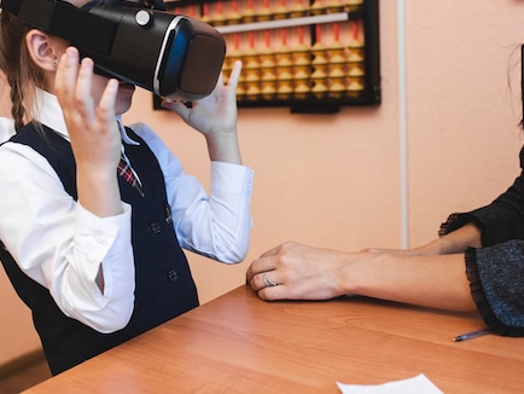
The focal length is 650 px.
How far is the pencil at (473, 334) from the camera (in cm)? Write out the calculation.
Edges: (453, 340), (490, 329)
Actual size across the view ~ 4.6 cm
Size in the image = sqrt((490 - 453)**2 + (340 - 329)**2) = 39 px
Depth = focal length * actual size / size in the image = 650 * 4.6 / 39 = 76.7 cm
